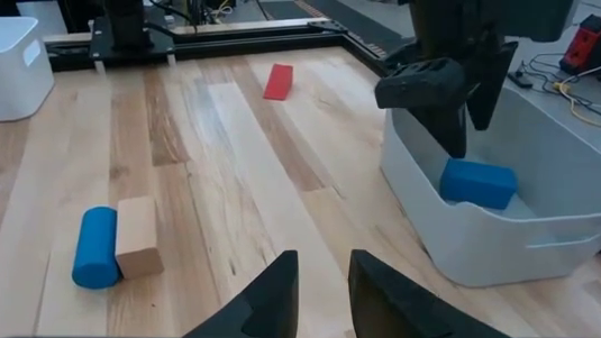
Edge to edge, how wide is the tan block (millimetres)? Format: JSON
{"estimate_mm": 31}

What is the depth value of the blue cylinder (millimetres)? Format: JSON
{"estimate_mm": 264}

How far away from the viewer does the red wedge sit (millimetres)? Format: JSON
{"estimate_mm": 520}

